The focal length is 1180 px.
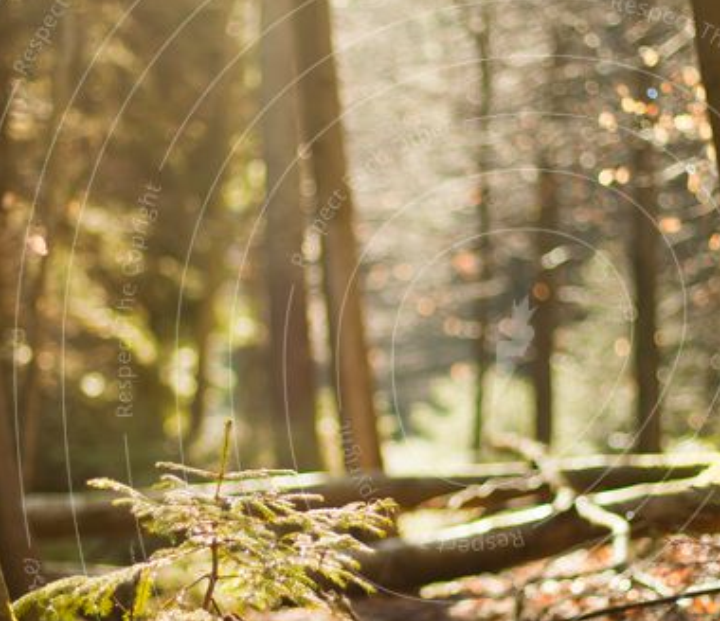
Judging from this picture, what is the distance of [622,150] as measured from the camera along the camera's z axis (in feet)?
65.8

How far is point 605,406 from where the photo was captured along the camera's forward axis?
2865 centimetres

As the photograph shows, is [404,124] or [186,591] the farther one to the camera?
[404,124]

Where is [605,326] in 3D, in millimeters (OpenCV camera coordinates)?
(6156, 392, 29214)

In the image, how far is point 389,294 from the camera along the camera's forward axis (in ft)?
123

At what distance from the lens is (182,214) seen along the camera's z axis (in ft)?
78.4

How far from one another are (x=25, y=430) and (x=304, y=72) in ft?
18.6

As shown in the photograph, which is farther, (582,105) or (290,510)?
(582,105)

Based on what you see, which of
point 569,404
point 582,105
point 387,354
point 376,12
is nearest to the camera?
point 582,105

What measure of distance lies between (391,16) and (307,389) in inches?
373

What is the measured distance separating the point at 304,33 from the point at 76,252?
10499mm

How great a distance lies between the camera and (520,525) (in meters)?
9.25

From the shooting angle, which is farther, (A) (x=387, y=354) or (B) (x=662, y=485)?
(A) (x=387, y=354)

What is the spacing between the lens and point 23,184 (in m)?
19.1

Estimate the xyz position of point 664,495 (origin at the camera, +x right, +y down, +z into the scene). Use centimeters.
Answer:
(228, 139, 861)

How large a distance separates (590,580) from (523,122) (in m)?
15.0

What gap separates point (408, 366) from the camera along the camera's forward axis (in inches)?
1930

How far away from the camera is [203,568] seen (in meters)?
4.31

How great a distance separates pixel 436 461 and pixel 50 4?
1720 centimetres

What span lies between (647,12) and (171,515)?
1493 cm

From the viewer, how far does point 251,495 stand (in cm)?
424

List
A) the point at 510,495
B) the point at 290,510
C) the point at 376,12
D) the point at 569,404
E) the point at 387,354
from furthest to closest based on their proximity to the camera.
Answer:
the point at 387,354, the point at 569,404, the point at 376,12, the point at 510,495, the point at 290,510

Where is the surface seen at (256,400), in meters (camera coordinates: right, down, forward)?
(-2.73, 2.44, 32.21)
